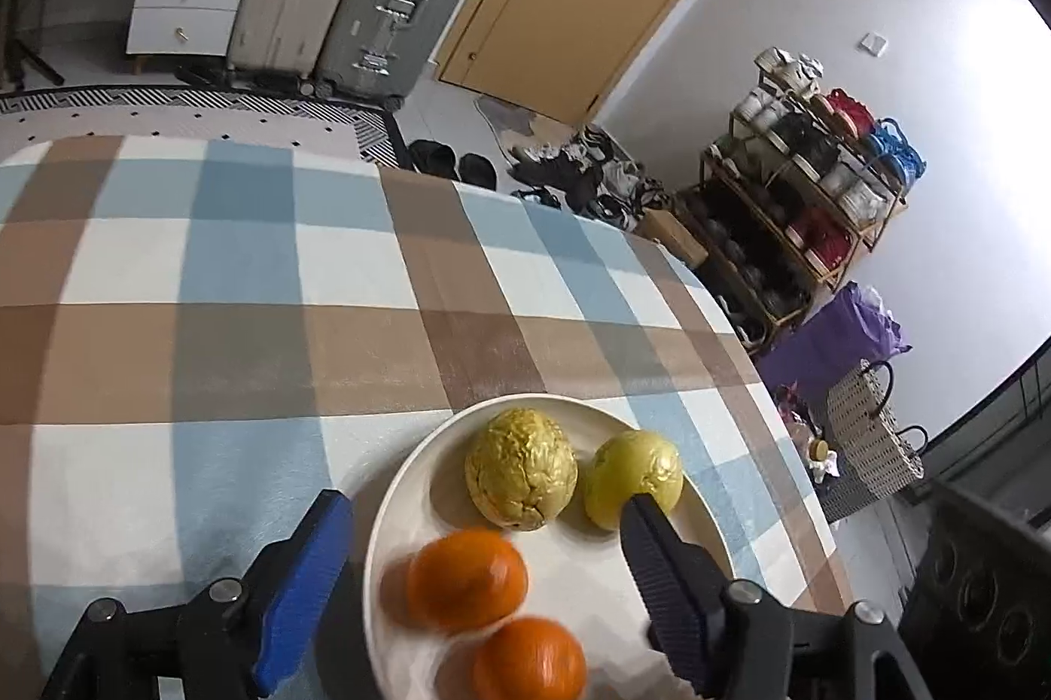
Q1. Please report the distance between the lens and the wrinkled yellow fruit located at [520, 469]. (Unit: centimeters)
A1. 16.7 centimeters.

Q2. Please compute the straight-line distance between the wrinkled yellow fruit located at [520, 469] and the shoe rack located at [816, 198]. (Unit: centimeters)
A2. 160.3 centimeters.

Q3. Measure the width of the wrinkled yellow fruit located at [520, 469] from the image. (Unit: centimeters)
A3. 4.5 centimeters.

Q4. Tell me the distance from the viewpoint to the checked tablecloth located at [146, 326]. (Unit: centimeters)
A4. 16.8 centimeters.

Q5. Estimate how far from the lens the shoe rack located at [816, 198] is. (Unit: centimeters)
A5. 117.2 centimeters.

